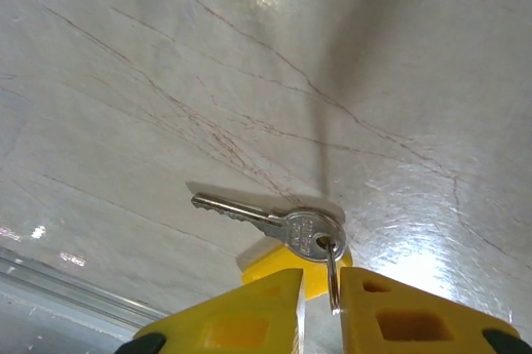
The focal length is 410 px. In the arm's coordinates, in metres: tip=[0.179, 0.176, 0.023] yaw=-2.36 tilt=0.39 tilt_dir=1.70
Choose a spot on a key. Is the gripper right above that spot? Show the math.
Key: at (300, 229)
Where the gripper would land: (333, 243)
Gap right in the image: about -0.008 m
Gap up in the image: about 0.001 m
Image right, in the arm's axes = (cos(yaw), sin(yaw)) = (cos(-2.36), sin(-2.36)) = (-0.710, -0.704)
Image up, in the arm's axes = (-sin(yaw), cos(yaw)) = (0.704, -0.710)
Move = gap right * image right + gap up * image up = -0.008 * (-0.710, -0.704) + 0.001 * (0.704, -0.710) = (0.006, 0.005) m
New position = tip + move = (0.179, 0.176) + (0.006, 0.005) = (0.185, 0.181) m
Length of the move = sqrt(0.006^2 + 0.005^2) = 0.008 m
Lined up (within 0.02 m)? 0.008 < 0.02, so yes
